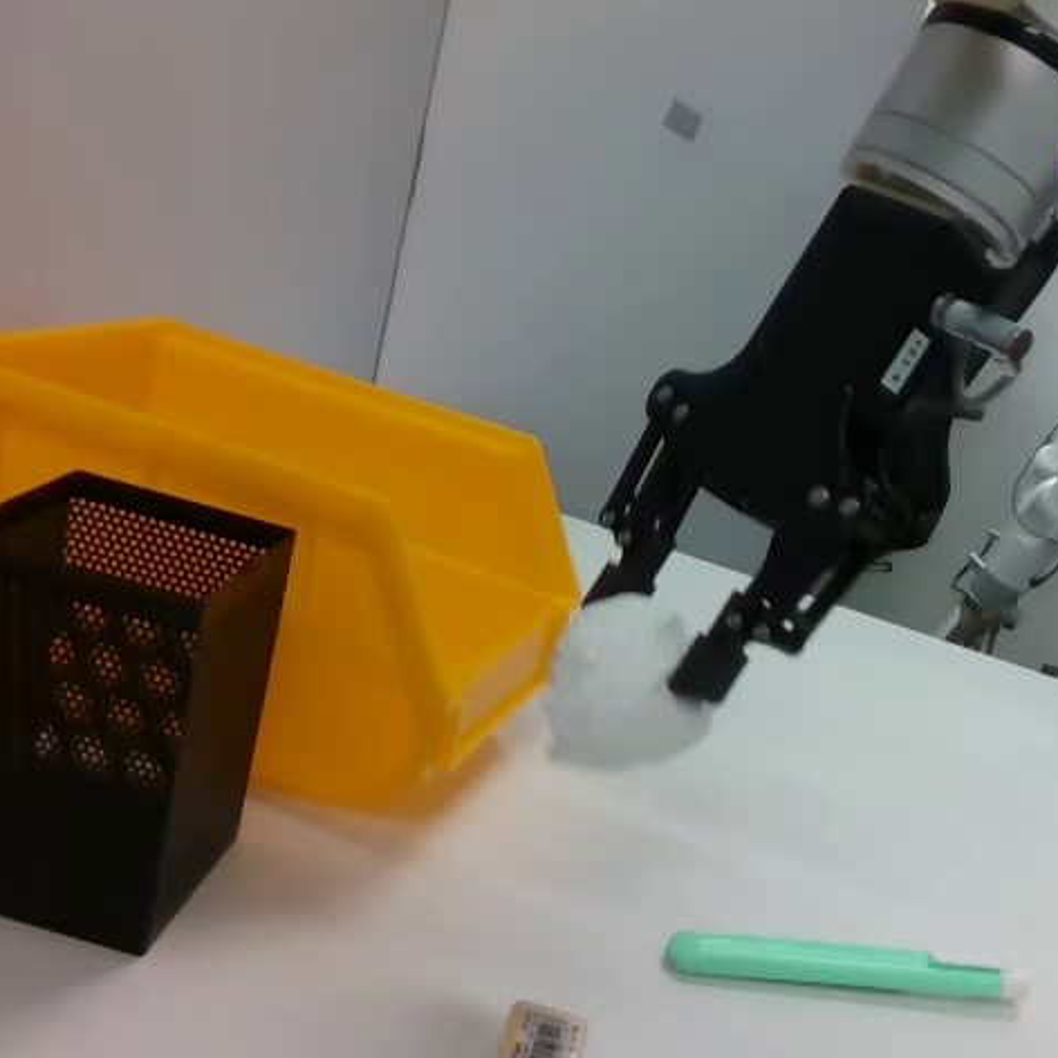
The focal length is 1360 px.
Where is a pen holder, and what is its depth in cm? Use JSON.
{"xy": [106, 619], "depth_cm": 35.6}
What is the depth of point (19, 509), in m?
0.39
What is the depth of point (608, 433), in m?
1.07
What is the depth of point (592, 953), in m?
0.44
